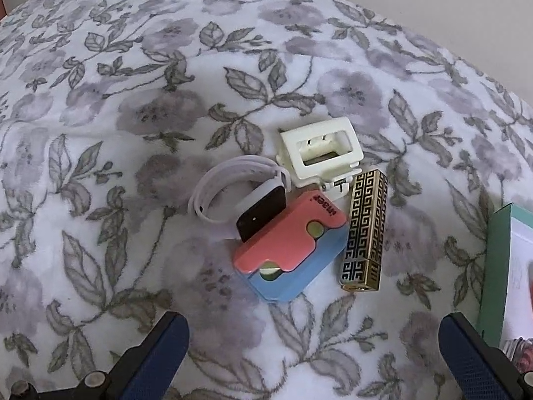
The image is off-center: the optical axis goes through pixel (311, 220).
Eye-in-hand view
Give me the signed offset of the gold patterned bar from the camera along each of the axes x right, y down, z forward, in cm.
Answer:
2.9, 2.2, 17.7
